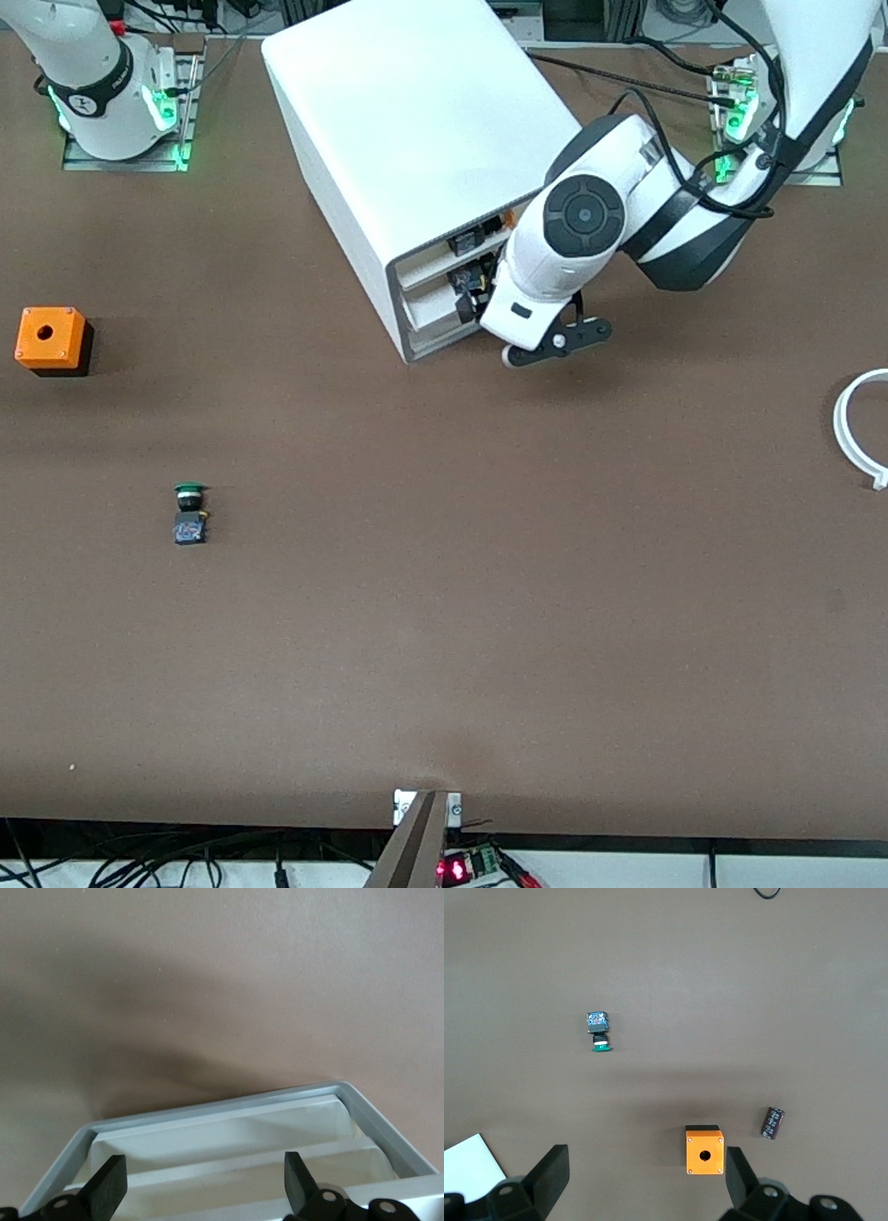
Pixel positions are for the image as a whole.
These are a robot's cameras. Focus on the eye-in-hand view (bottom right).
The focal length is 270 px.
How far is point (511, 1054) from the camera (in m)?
0.57
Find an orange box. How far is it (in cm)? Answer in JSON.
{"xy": [704, 1150], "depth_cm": 53.1}
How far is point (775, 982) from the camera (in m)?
0.54
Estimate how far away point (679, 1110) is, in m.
0.57
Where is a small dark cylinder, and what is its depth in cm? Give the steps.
Location: (773, 1121)
Edge pixels: (766, 1137), (777, 1109)
Apparent span = √((777 − 766)² + (1137 − 1109)²) = 30 px
True span ≈ 6.3 cm
Depth = focal length × true span ÷ apparent span = 270 × 6.3 ÷ 30 = 56.7 cm
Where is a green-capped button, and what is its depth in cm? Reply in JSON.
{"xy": [599, 1032], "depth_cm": 53.8}
